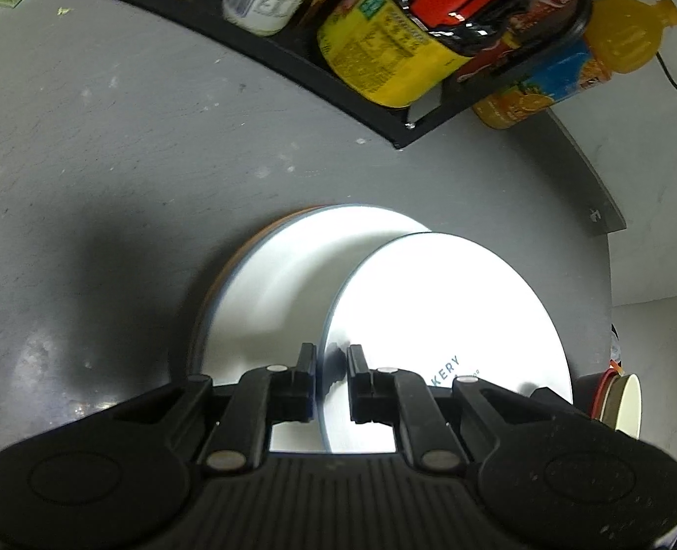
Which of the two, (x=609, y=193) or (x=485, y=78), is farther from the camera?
(x=609, y=193)

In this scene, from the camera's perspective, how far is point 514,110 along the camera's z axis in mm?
352

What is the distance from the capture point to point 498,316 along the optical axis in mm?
212

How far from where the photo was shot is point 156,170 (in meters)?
0.189

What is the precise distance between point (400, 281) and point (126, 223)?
0.151 m

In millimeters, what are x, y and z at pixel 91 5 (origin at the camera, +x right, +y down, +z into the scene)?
(-179, -195, 166)

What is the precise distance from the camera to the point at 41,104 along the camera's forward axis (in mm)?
150

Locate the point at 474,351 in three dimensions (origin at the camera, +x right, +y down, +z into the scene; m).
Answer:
(0.082, 0.046, 0.208)

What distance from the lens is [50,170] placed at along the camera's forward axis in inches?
6.05

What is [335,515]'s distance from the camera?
4.8 centimetres

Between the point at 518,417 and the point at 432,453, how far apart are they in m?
0.034

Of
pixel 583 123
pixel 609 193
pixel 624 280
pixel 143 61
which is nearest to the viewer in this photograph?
pixel 143 61

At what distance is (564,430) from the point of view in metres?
0.063

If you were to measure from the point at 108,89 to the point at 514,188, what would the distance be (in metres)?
0.419

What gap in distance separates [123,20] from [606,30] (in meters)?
0.415

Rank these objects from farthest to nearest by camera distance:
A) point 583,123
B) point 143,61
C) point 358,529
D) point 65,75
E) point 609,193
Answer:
point 609,193
point 583,123
point 143,61
point 65,75
point 358,529

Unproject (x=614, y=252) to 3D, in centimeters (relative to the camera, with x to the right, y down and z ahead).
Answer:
(66.5, -5.0, 70.5)

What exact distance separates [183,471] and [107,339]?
14.4cm

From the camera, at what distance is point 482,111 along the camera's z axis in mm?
375

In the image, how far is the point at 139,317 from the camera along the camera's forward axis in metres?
0.175

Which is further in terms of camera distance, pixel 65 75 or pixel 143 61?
pixel 143 61

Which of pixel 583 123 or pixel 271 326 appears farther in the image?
pixel 583 123

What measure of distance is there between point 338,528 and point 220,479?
0.073 ft
